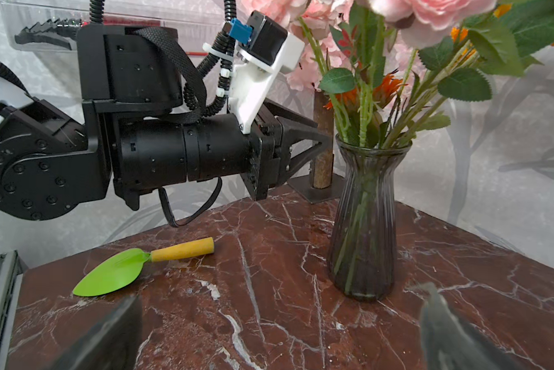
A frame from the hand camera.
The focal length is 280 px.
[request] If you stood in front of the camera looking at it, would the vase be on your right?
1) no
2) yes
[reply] 1)
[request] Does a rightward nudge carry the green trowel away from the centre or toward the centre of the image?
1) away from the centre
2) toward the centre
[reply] 2)
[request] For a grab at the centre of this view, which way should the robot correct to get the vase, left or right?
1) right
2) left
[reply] 1)
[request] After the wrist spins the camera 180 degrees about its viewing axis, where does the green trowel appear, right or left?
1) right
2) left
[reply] 1)
